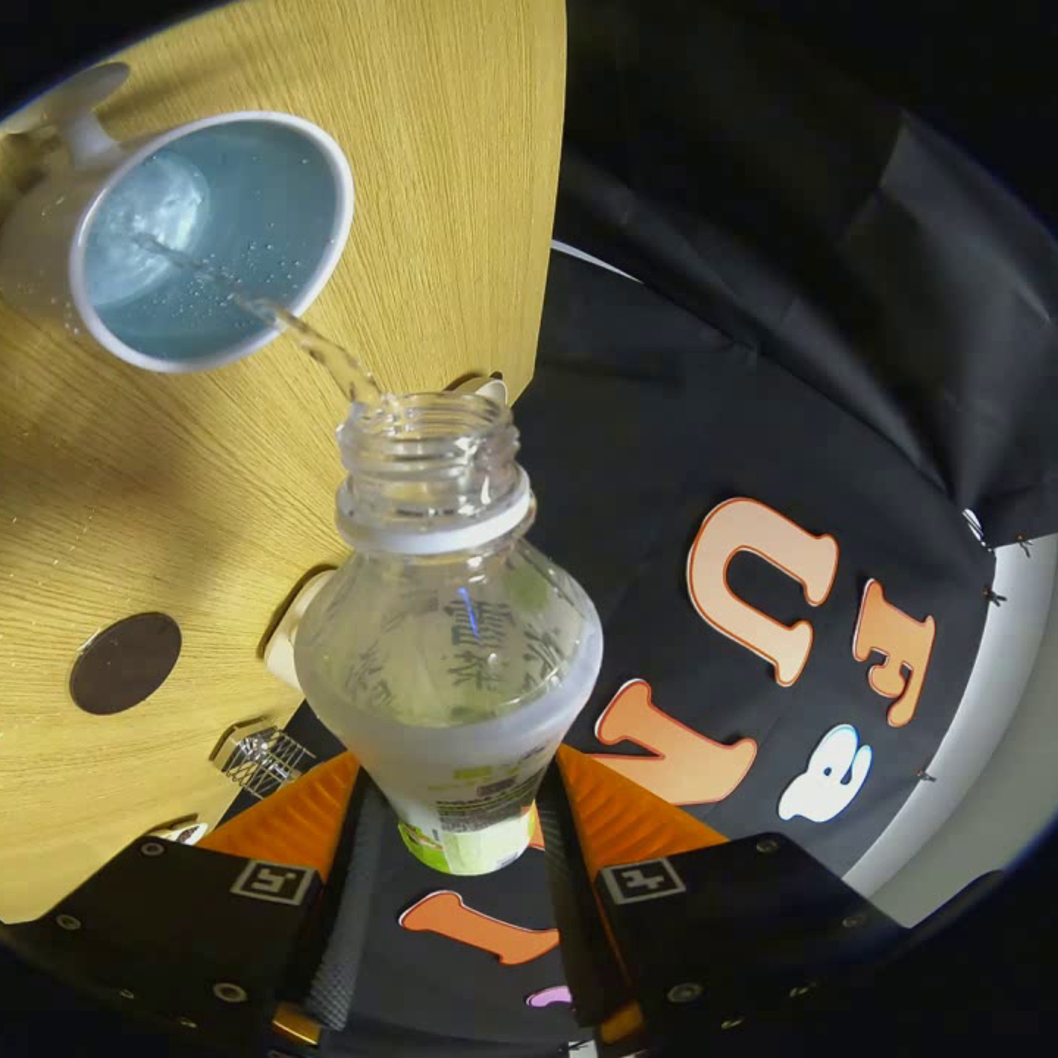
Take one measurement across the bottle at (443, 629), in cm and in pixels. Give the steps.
Actual span ≈ 5.7 cm
Opposite edges: (313, 603), (600, 662)
Span in the image = sqrt((600 - 313)^2 + (662 - 603)^2) = 293 px
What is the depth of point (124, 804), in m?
0.36
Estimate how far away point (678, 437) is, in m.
0.78
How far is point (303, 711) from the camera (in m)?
0.64
